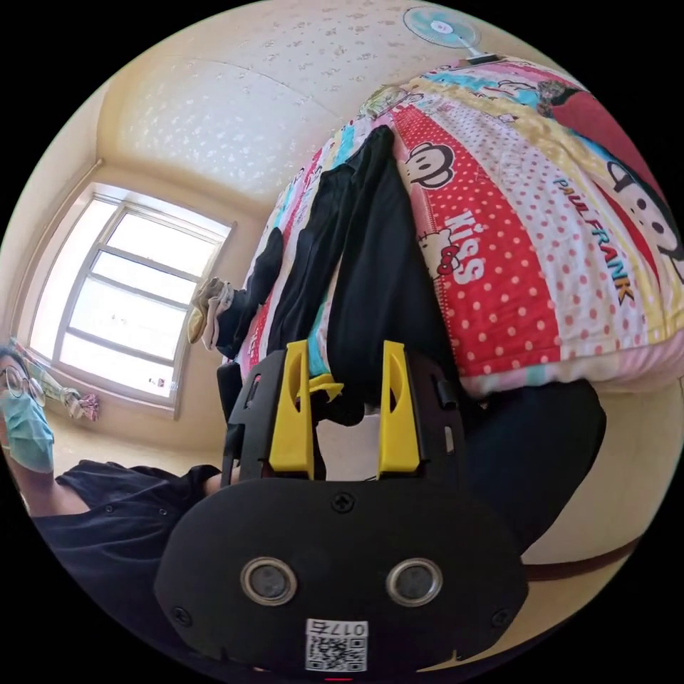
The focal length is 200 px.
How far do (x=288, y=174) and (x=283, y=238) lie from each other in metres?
0.987

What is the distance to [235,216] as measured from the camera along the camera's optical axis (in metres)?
1.402

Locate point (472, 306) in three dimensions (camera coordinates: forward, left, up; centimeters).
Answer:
(15.2, -11.5, 3.8)

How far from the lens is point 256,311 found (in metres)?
0.679

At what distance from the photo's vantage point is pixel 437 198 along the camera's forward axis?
7.99 inches

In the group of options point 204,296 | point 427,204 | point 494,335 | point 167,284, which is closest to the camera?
point 494,335

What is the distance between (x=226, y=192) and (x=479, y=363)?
2.076 meters

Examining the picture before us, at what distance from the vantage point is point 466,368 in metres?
0.155

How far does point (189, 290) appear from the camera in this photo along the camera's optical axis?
4.381 ft

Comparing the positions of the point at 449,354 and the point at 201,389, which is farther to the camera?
the point at 201,389

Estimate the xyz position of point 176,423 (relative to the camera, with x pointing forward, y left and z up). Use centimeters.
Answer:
(110.6, 120.0, -53.3)

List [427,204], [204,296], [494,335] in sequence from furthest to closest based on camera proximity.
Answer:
[204,296], [427,204], [494,335]

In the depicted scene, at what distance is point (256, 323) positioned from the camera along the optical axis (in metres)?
0.640

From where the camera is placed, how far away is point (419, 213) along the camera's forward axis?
0.716 feet

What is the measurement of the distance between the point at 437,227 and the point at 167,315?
5.936ft

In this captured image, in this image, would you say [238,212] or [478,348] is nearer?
[478,348]

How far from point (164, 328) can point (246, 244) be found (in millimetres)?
974

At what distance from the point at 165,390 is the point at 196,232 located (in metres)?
1.363

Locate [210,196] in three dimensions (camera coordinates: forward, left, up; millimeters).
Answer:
(1240, 1169, 1368)

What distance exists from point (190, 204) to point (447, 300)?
6.794 ft

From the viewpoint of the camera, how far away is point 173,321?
1250 mm

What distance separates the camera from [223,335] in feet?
2.257

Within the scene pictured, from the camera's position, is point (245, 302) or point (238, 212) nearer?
point (245, 302)
